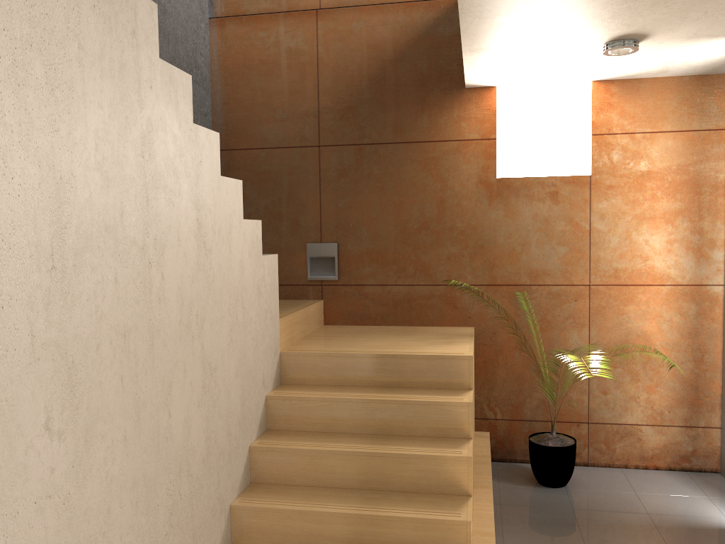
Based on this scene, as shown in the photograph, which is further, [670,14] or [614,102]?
[614,102]

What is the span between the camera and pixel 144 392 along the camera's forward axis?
206 cm

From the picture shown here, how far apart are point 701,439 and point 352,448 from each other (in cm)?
250

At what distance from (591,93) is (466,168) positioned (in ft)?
3.01

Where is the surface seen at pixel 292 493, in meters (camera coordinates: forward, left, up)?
(2.88, 0.32, -1.02)

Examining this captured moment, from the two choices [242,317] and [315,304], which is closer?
[242,317]

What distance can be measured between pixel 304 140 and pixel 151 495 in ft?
9.34

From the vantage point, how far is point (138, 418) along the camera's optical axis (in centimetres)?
203

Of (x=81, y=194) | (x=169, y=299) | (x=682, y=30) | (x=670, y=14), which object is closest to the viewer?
(x=81, y=194)

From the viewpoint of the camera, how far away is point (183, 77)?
7.68ft

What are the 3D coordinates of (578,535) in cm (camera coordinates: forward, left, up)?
(325, -112, -136)

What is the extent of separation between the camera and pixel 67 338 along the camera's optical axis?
168 cm

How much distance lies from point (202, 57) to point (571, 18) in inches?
102

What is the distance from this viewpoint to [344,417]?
3167 mm

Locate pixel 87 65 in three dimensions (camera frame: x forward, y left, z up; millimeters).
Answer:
(1768, 775, 581)

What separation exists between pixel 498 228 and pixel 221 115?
2.10 meters

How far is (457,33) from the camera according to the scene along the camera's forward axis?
164 inches

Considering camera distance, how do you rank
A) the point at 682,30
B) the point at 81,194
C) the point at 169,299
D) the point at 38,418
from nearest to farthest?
the point at 38,418 → the point at 81,194 → the point at 169,299 → the point at 682,30

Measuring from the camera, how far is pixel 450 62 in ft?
13.7

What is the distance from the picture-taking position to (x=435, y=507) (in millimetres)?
2711

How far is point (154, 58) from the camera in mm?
2135

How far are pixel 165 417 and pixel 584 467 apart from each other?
3.03m

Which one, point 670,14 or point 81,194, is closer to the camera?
point 81,194
